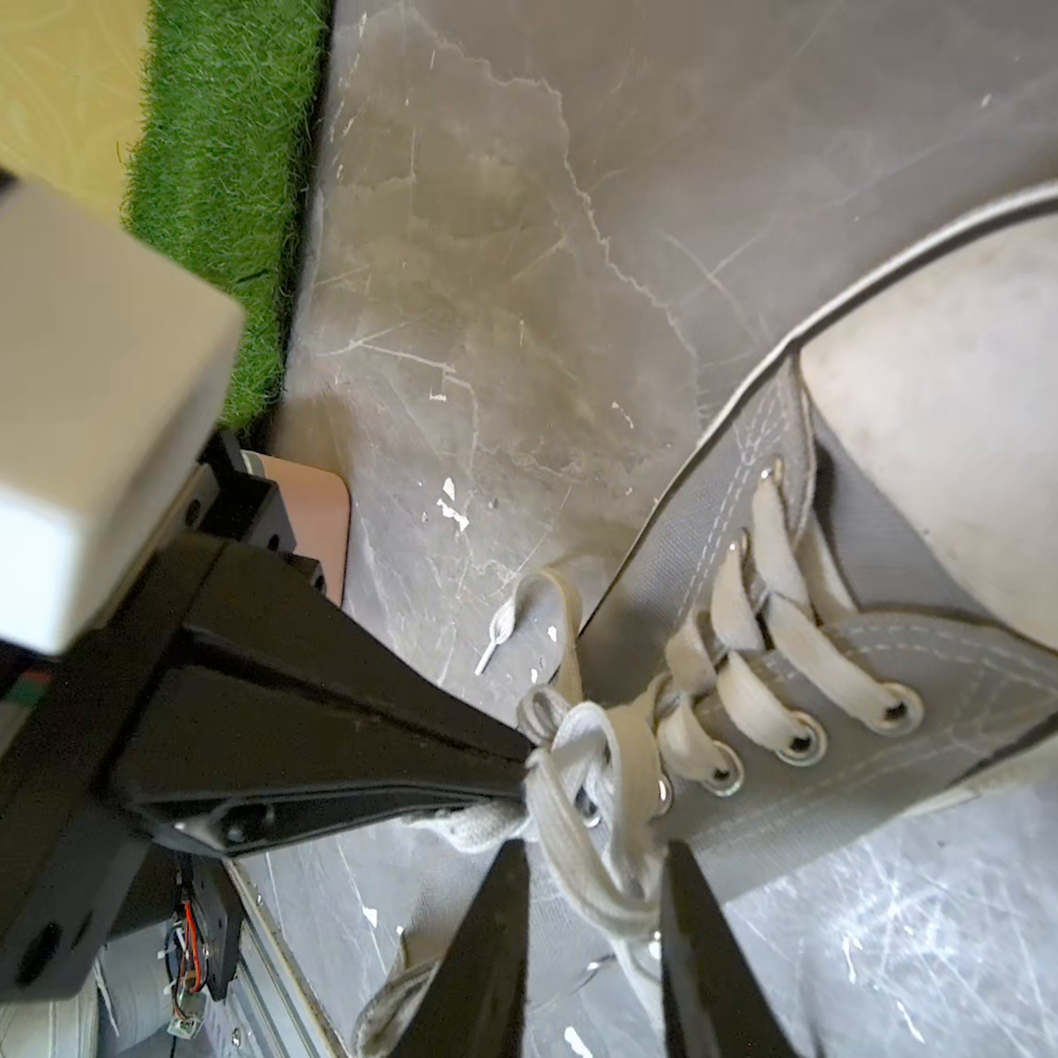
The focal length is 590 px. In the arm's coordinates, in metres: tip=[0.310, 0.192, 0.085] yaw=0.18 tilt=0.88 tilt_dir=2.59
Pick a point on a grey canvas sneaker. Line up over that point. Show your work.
Grey canvas sneaker: pixel (1007, 494)
Going straight down, the gripper lands at: (691, 815)
Gap right in the image ≈ 0.054 m
Gap up in the image ≈ 0.055 m
Image right, in the arm's axes = (cos(yaw), sin(yaw)) = (cos(0.18), sin(0.18)) = (0.984, 0.179)
Image up, in the arm's axes = (-sin(yaw), cos(yaw)) = (-0.179, 0.984)
Move = gap right * image right + gap up * image up = 0.054 * (0.984, 0.179) + 0.055 * (-0.179, 0.984) = (0.043, 0.064) m
Target = tip + move = (0.310, 0.192) + (0.043, 0.064) = (0.353, 0.256) m
Distance to move = sqrt(0.043^2 + 0.064^2) = 0.077 m
Lined up to begin with (within 0.02 m)? 0.077 >= 0.02, so no
